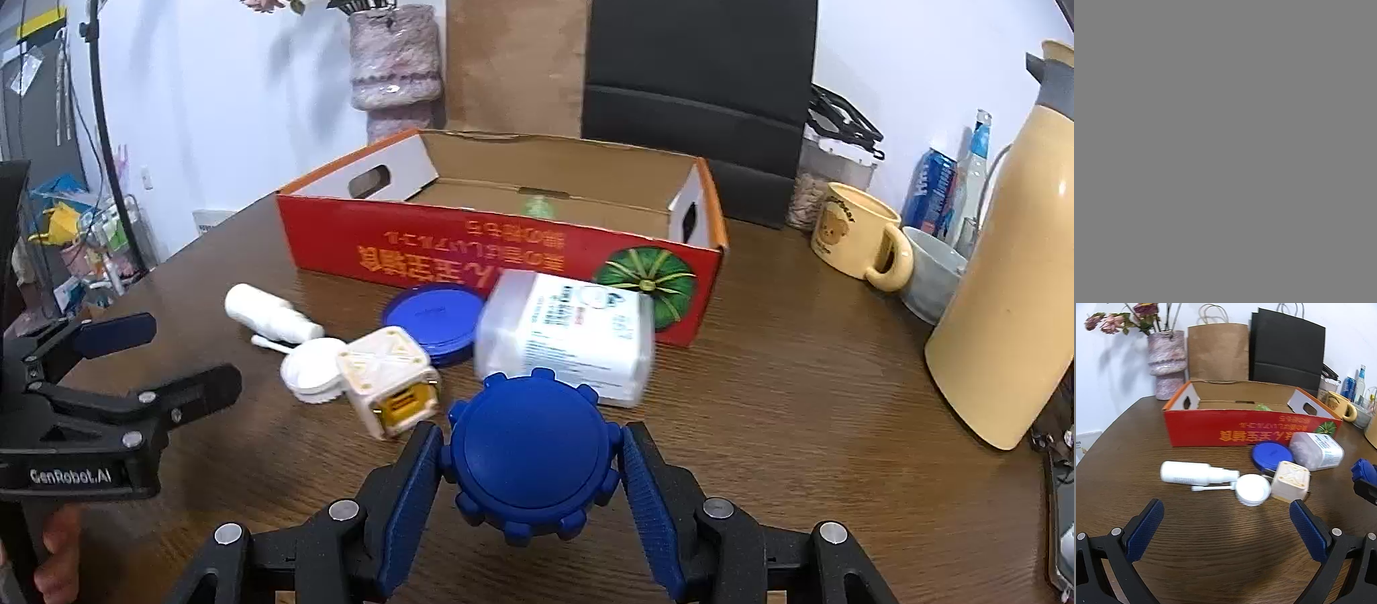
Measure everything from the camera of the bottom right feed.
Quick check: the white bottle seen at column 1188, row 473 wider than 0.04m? no
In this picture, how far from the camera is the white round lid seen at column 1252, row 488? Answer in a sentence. That's 0.168m.
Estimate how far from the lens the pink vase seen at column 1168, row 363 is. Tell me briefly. Roughly 0.360m.
